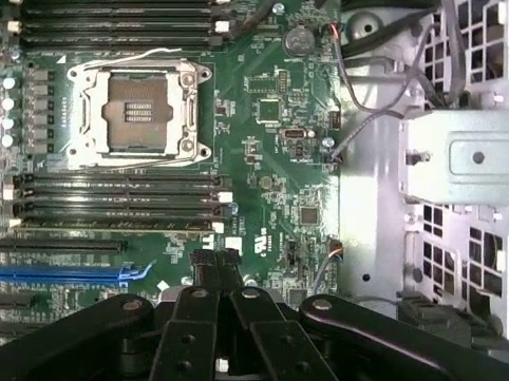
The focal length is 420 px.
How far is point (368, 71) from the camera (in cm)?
31.2
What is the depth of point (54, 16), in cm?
29.9
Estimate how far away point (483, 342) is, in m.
0.230
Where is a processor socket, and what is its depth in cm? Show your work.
Location: (135, 107)
Edges: (71, 115), (196, 112)
Apparent span = sqrt((196 - 71)**2 + (115 - 112)**2) = 125 px
Real span ~ 9.1 cm
Distance from the camera = focal length * real span / apparent span = 420 * 9.1 / 125 = 30.6 cm
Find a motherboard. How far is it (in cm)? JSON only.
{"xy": [128, 135], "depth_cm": 29.8}
